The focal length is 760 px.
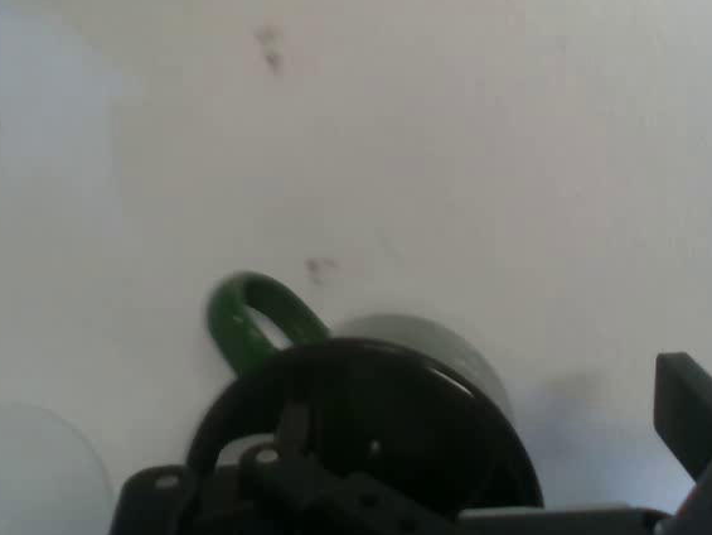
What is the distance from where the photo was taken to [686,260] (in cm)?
24.1

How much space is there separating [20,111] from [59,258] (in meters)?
0.053

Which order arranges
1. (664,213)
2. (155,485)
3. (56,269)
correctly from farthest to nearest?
(56,269) → (664,213) → (155,485)

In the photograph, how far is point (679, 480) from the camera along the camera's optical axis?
251 millimetres

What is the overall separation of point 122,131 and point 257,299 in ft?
0.251

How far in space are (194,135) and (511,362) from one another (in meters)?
0.132

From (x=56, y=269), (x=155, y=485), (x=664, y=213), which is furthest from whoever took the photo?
(x=56, y=269)

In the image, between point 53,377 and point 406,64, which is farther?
point 53,377

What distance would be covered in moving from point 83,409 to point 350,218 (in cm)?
12.1

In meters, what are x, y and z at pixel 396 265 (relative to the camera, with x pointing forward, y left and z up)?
(0.256, -0.014, 0.001)

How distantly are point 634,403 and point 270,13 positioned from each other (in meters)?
0.174

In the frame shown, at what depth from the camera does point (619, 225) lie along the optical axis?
243mm

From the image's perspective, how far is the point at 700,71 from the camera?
234 mm

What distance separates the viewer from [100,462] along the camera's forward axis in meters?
0.281

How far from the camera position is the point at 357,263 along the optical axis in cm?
25.8

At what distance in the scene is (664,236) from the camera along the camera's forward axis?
0.792 ft

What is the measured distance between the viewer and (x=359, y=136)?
0.252m

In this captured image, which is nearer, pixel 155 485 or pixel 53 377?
pixel 155 485

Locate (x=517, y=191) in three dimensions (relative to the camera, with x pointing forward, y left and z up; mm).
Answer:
(247, -52, 25)

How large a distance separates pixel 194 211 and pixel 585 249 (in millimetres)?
131

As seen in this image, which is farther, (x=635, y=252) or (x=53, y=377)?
(x=53, y=377)

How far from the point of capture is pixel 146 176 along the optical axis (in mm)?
265

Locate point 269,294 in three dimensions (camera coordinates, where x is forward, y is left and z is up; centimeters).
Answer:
(25.3, 2.9, -0.9)
